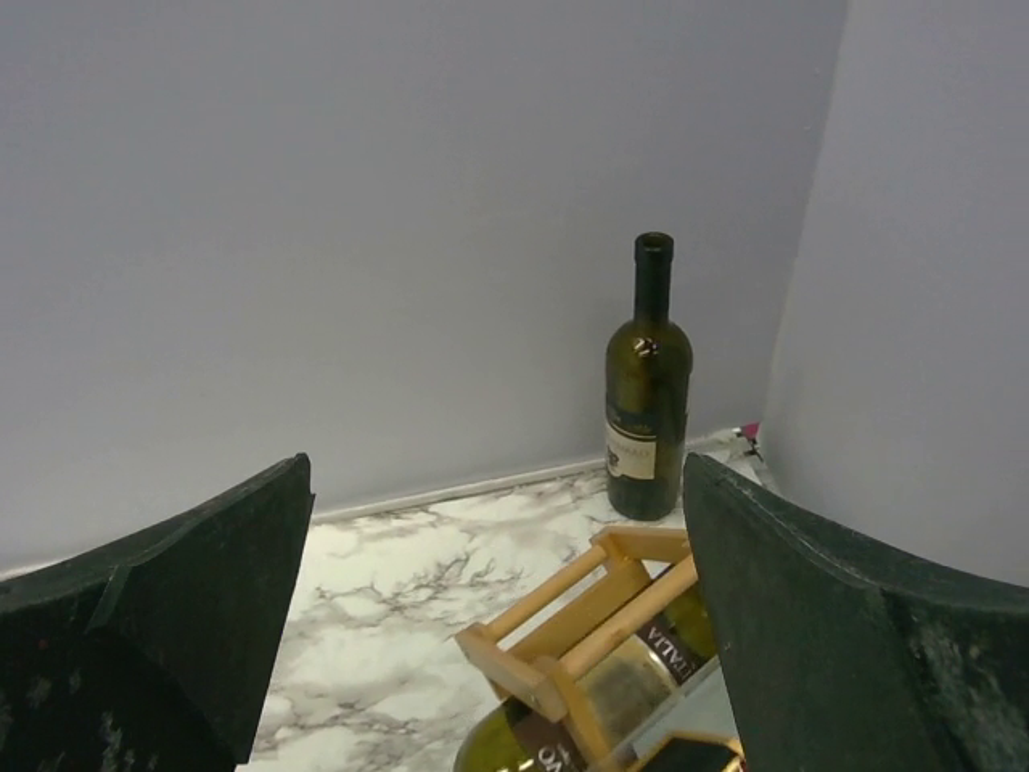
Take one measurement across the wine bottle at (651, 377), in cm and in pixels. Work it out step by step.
Real size ≈ 6.8 cm
Opposite edges: (606, 377), (688, 377)
Size in pixels = 688 - 606 = 82 px
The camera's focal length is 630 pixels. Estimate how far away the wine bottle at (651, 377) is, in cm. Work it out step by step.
Distance = focal length × real size / size in pixels = 630 × 6.8 / 82 = 52.2 cm
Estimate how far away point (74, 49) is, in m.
0.395
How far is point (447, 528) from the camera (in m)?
0.649
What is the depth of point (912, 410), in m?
0.480
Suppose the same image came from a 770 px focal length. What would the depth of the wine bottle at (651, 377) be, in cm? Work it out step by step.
Distance = focal length × real size / size in pixels = 770 × 6.8 / 82 = 63.9 cm
